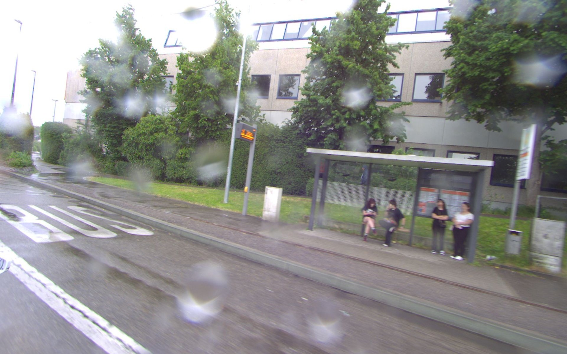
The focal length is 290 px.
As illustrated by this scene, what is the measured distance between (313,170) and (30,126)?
59.9 ft

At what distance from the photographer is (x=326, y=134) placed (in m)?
16.8

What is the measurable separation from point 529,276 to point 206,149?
20.1 meters

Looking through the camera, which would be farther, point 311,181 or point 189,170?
point 189,170

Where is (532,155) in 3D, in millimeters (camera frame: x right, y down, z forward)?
(6014, -680, 7088)

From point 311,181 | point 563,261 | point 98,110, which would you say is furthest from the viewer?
point 98,110

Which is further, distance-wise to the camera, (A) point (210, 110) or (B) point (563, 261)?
(A) point (210, 110)

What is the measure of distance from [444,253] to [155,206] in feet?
30.8

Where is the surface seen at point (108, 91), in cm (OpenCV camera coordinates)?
(-1191, -611, 1969)

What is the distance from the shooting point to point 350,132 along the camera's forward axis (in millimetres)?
15175

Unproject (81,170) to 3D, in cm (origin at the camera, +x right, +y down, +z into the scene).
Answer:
(-1702, -118, 2437)

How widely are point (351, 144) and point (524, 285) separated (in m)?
10.2

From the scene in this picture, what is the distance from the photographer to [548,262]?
7261 mm

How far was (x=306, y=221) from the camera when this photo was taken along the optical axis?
35.8 ft

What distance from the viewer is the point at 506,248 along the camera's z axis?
7.65 m

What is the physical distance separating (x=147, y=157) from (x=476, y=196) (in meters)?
19.5

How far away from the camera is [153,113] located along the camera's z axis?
23.2m

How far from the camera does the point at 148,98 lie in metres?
22.2

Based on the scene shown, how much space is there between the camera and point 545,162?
43.5 feet

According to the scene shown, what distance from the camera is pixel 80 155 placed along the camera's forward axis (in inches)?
968

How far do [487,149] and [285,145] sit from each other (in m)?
11.9

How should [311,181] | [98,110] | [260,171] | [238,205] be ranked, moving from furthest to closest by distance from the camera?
[98,110]
[260,171]
[311,181]
[238,205]

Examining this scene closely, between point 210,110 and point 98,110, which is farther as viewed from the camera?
point 98,110
